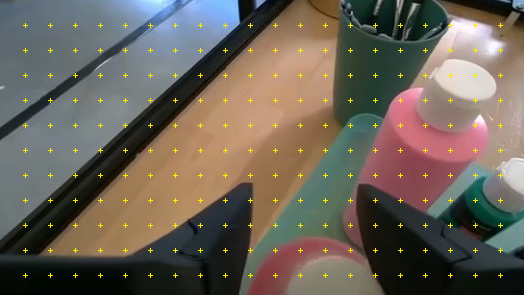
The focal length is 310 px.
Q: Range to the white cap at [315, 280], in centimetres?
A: 8.0 centimeters.
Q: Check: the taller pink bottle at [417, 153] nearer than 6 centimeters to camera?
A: No.
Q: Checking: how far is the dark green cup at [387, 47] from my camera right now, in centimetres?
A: 22.2 centimeters.
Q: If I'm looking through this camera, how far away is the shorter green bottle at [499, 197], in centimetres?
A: 18.2 centimeters.
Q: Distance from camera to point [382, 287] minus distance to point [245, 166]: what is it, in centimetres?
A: -22.0 centimeters.
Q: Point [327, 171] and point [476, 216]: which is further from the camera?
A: Point [327, 171].
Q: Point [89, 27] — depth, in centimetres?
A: 193.1 centimeters.
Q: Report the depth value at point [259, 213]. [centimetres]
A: 27.5 centimeters.
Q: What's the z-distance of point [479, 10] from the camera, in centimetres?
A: 46.7 centimeters.
